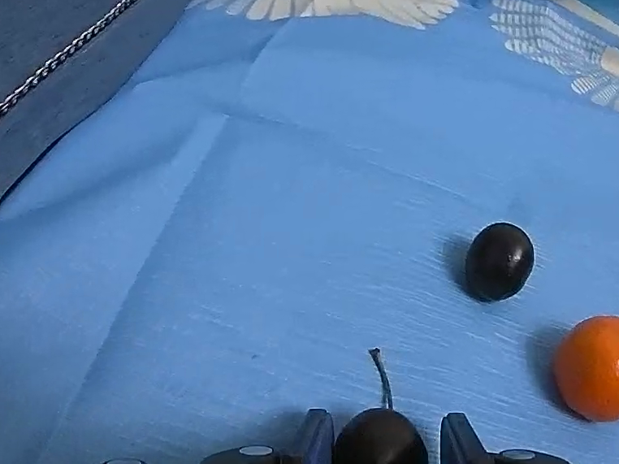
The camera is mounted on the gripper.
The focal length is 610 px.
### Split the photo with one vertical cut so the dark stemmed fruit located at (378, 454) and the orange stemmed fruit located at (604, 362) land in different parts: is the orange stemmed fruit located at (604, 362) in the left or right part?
Right.

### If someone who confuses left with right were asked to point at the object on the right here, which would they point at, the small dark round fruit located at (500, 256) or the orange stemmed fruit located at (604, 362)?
The small dark round fruit.

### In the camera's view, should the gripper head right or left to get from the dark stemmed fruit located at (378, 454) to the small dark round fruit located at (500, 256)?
Right.

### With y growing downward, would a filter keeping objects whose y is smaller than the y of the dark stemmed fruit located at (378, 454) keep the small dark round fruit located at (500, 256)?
Yes.

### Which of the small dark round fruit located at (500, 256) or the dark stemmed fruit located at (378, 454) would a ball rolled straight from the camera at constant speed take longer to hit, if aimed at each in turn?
The small dark round fruit.

